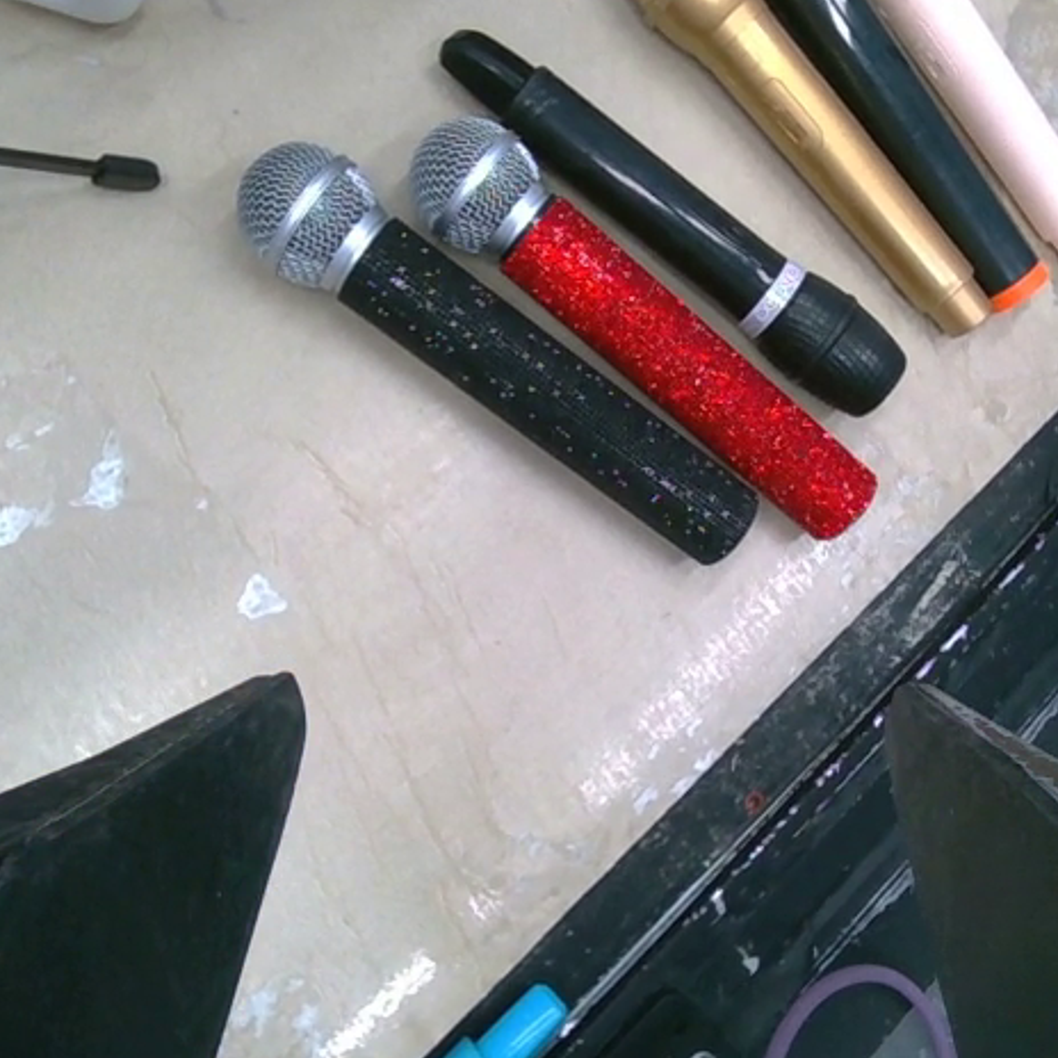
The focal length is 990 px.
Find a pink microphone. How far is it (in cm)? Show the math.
Pixel: (947, 64)
Opposite edges: (967, 131), (1027, 87)
Span in the image = √((1027 - 967)² + (131 - 87)²) = 74 px
True span ≈ 3.4 cm
Depth = focal length · true span / span in the image = 990 · 3.4 / 74 = 45.5 cm
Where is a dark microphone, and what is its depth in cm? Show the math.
Pixel: (324, 235)
Opposite edges: (250, 166), (727, 555)
Span in the image = √((727 - 250)² + (555 - 166)²) = 616 px
True span ≈ 23.2 cm
Depth = focal length · true span / span in the image = 990 · 23.2 / 616 = 37.3 cm
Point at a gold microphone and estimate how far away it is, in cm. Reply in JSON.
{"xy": [760, 76], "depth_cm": 42.9}
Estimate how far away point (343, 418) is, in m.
0.393
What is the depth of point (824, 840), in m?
0.447
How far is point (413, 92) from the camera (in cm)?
40.9
